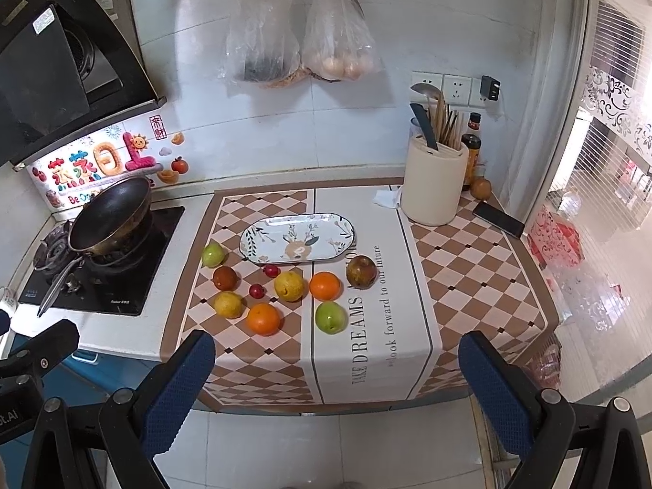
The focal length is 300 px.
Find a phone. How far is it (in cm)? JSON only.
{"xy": [499, 219], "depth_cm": 74.2}
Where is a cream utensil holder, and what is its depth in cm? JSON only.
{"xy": [433, 184], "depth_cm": 65.8}
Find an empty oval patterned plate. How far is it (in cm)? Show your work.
Location: (299, 237)
Edge pixels: (239, 243), (355, 234)
Size in the image = sqrt((355 - 239)^2 + (243 - 234)^2) = 116 px
Physical size: about 28.5 cm
Depth = focal length * physical size / size in the image = 300 * 28.5 / 116 = 73.7 cm
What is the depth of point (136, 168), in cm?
80.6
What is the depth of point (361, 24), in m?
0.510
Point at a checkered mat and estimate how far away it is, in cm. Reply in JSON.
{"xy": [261, 373], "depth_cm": 54.7}
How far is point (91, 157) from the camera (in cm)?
73.6
